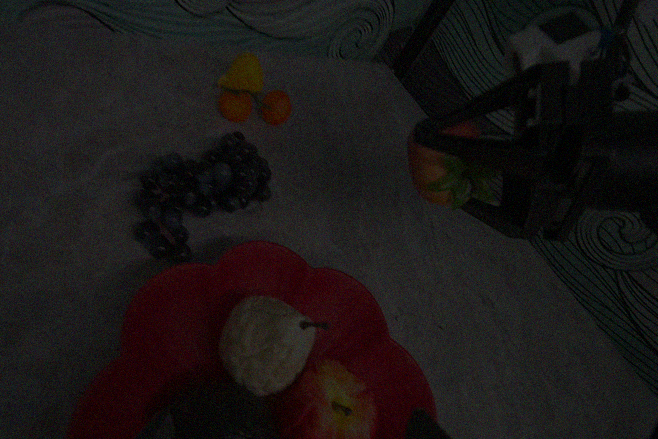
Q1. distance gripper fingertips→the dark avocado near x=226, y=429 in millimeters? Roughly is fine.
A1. 139 millimetres

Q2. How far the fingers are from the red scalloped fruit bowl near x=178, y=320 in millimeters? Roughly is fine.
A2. 183 millimetres

